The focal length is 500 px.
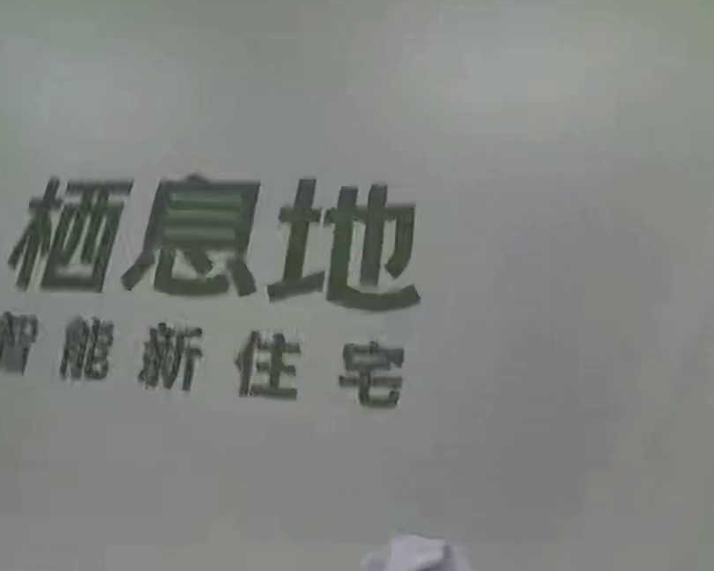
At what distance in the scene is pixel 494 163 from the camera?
0.38 meters

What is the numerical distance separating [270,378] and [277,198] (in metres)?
0.13

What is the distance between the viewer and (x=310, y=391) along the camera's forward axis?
30.5cm

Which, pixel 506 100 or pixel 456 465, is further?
pixel 506 100

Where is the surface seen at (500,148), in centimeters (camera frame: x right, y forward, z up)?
(11.2, 38.3, 11.3)

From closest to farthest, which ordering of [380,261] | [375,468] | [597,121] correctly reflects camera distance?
1. [375,468]
2. [380,261]
3. [597,121]

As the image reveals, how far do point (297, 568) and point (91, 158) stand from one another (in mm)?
341

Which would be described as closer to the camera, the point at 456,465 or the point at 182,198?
the point at 456,465

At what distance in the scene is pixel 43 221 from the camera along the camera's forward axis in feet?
1.12

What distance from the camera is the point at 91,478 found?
0.28 meters

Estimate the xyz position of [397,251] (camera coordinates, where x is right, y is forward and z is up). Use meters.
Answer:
(0.028, 0.344, 0.024)

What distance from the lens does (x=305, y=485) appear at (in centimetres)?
28.3

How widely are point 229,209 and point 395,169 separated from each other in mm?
124

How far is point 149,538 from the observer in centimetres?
26.5

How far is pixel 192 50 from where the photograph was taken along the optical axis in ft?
1.34

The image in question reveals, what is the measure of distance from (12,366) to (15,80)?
293mm

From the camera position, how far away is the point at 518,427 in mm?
302

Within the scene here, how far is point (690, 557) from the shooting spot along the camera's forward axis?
0.879 feet

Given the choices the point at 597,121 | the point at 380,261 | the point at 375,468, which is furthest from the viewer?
the point at 597,121

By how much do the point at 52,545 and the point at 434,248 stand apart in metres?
0.33

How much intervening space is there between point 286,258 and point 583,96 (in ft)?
1.01

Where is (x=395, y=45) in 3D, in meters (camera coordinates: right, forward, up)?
(0.031, 0.420, 0.217)

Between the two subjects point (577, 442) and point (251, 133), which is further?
point (251, 133)
